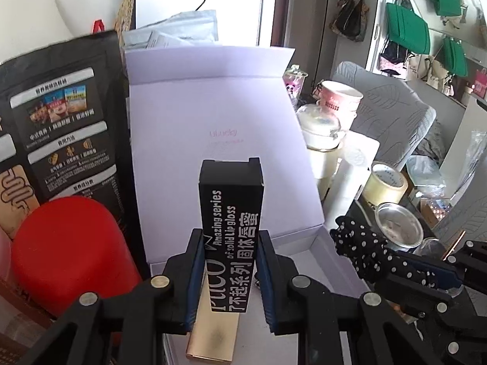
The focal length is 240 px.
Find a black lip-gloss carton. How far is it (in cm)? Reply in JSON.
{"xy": [231, 207], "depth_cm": 9.5}
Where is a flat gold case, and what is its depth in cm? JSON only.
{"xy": [211, 341], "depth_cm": 18.5}
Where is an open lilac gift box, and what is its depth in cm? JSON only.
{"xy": [221, 129], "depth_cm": 29.0}
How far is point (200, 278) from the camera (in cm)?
9.4
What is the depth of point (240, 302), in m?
0.139
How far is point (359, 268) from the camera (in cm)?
12.6
